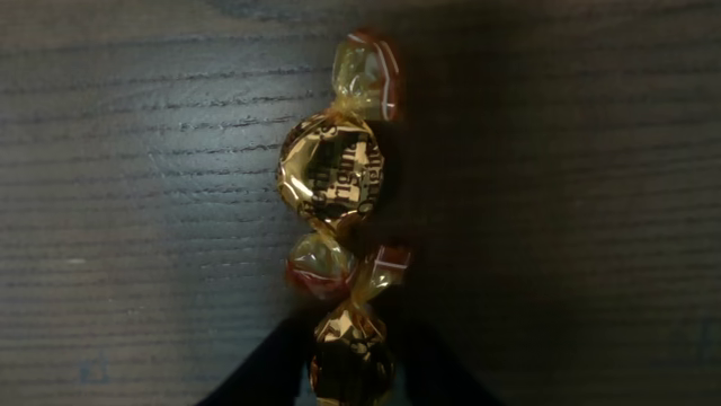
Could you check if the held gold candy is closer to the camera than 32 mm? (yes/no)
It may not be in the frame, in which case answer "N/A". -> no
